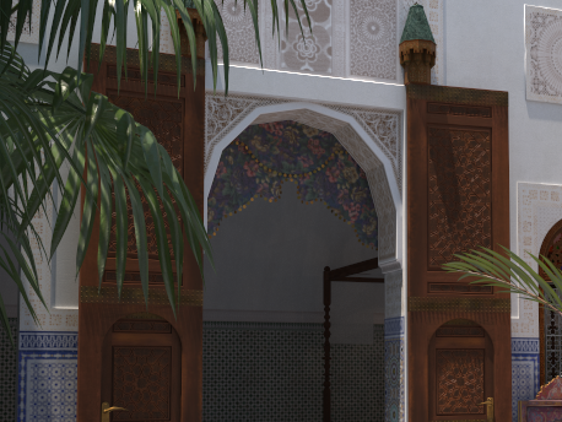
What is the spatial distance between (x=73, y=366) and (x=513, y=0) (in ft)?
10.2

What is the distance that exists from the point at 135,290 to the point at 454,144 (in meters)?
1.86

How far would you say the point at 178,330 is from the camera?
5.14 metres

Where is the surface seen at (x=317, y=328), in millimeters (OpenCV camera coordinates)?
(281, 911, 8337)

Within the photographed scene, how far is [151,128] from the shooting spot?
5245mm

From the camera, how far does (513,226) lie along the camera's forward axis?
5.85 meters

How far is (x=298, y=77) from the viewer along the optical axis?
5.59 m

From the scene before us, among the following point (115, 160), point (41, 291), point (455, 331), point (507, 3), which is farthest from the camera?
point (507, 3)

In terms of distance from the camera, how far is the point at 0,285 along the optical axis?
7723 millimetres

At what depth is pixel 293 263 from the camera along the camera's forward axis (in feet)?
27.4

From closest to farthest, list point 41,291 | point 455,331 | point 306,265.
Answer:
point 41,291
point 455,331
point 306,265

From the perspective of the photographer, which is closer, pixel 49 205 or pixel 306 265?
pixel 49 205

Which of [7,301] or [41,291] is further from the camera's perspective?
[7,301]

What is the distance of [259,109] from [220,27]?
147cm

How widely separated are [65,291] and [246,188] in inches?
44.6

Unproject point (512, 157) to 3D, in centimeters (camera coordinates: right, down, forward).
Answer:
(128, -30, 591)

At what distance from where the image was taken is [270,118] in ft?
18.7

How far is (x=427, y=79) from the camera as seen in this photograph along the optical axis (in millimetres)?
5721

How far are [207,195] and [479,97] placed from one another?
5.15 feet

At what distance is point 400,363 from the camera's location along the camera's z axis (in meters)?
5.58

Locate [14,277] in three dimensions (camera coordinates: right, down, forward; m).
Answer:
(-1.16, 0.30, 4.89)

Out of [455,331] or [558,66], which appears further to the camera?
[558,66]

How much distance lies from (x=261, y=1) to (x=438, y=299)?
1769 millimetres
